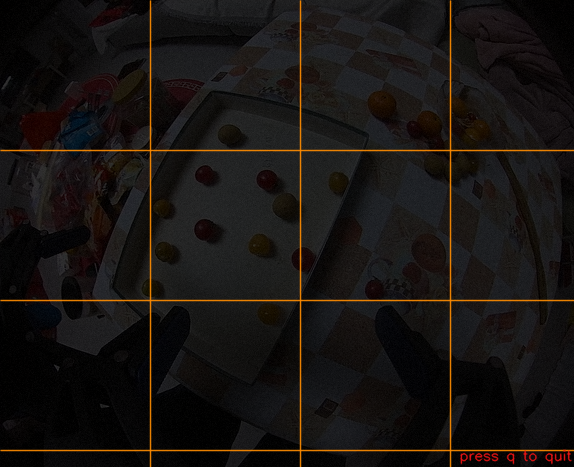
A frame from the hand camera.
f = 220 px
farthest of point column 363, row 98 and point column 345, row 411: Point column 363, row 98
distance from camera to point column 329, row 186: 22.5 centimeters
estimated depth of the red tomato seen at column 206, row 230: 22.1 centimeters
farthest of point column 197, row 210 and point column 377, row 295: Point column 197, row 210
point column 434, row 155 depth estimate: 20.3 centimeters
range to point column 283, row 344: 22.4 centimeters
